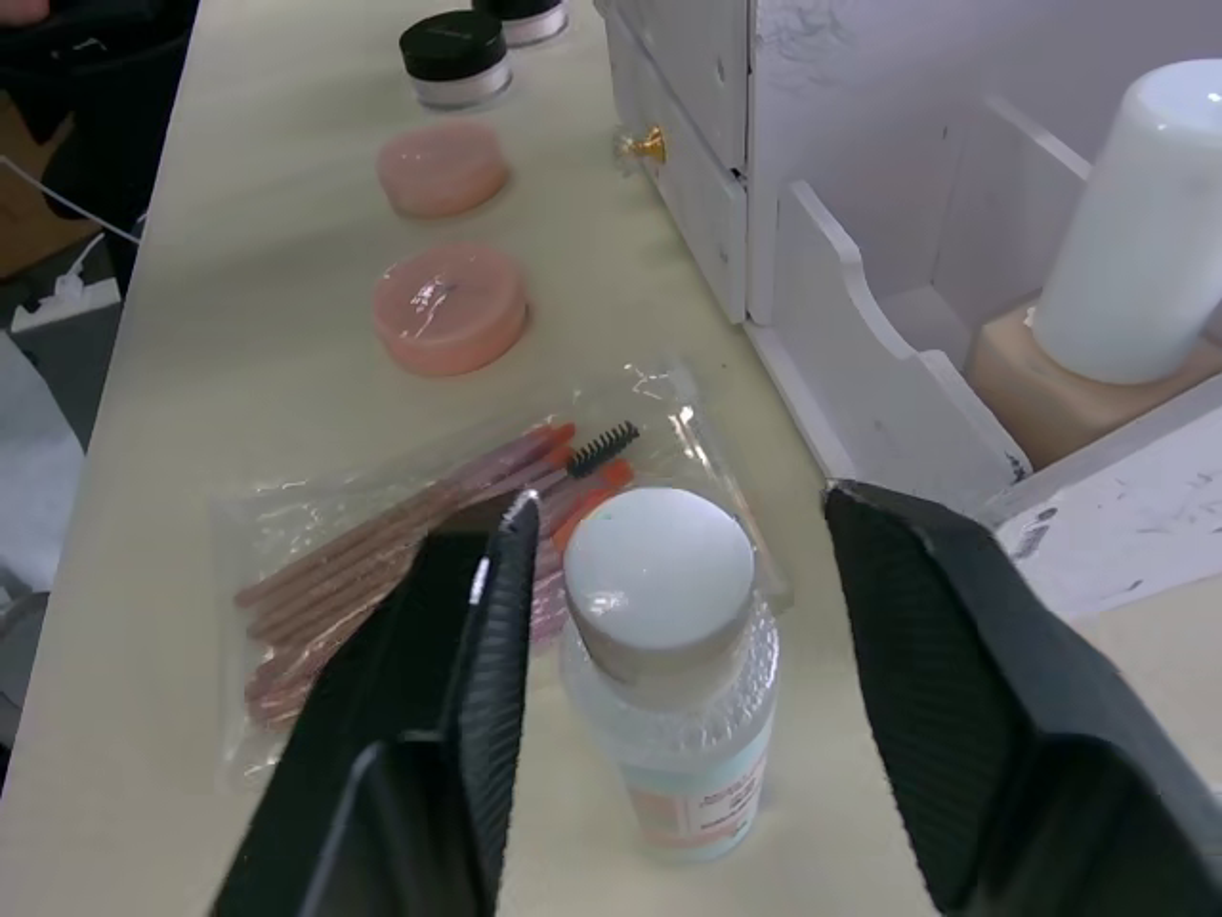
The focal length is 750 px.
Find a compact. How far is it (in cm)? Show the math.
Pixel: (455, 62)
Endpoints: (408, 71), (504, 47)
Size in the image = √((504 - 408)² + (71 - 47)²) = 99 px
True size ≈ 4.7 cm
Distance = focal length · true size / size in the image = 750 · 4.7 / 99 = 35.6 cm
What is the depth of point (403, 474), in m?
0.221
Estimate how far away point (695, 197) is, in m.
0.243
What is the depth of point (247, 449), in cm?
23.5
